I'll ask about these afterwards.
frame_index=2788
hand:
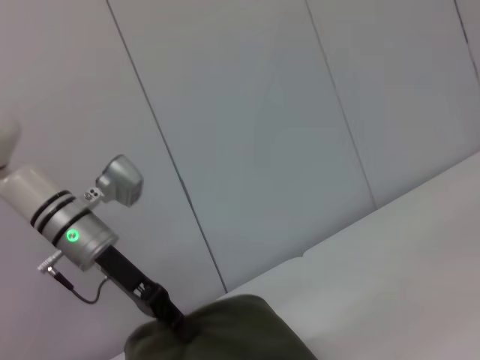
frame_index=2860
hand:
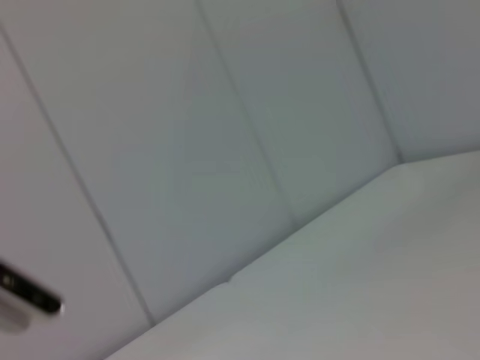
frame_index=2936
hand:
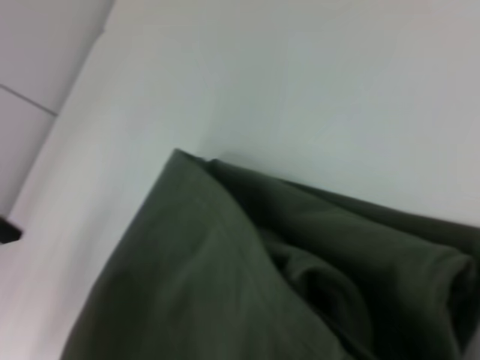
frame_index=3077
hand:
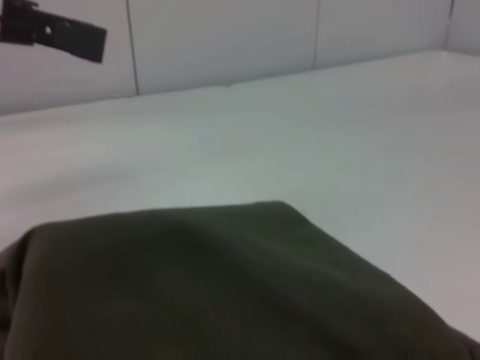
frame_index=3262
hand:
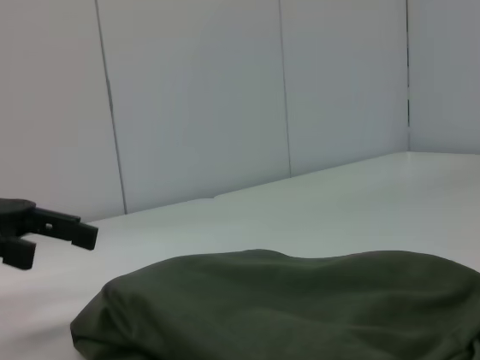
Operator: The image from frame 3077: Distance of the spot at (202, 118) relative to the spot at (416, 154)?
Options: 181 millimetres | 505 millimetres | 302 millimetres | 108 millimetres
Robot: 302 millimetres
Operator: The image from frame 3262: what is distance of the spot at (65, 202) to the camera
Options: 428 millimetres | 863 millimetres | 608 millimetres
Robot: 863 millimetres
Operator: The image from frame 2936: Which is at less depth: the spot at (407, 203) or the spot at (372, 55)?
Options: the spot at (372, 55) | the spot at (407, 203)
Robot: the spot at (407, 203)
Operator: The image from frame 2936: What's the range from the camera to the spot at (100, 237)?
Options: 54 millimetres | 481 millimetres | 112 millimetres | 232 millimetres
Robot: 481 millimetres
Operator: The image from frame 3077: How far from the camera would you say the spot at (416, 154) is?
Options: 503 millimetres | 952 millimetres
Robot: 503 millimetres
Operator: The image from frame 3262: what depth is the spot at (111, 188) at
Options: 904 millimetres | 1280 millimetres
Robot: 904 millimetres
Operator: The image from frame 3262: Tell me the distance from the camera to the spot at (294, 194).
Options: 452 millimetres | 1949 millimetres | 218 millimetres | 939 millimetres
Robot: 939 millimetres
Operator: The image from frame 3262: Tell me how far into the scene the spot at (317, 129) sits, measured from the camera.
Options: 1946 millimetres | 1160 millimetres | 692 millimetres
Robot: 1160 millimetres
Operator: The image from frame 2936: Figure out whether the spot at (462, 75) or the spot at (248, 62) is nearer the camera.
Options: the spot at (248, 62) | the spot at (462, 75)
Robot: the spot at (462, 75)
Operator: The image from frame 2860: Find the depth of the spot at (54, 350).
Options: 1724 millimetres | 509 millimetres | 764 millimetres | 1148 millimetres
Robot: 764 millimetres
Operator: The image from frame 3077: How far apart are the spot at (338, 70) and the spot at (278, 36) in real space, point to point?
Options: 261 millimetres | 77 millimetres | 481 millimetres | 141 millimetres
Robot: 141 millimetres
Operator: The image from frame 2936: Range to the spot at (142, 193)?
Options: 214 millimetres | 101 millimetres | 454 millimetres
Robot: 454 millimetres
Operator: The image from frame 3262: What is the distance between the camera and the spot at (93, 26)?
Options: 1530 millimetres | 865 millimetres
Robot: 865 millimetres
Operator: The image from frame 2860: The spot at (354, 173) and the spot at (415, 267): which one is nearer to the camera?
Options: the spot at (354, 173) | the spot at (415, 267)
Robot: the spot at (415, 267)
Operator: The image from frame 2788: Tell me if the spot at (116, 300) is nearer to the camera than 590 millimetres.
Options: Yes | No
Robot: No
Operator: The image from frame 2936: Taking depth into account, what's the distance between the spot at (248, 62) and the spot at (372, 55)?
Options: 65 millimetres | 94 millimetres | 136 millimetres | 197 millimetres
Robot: 136 millimetres
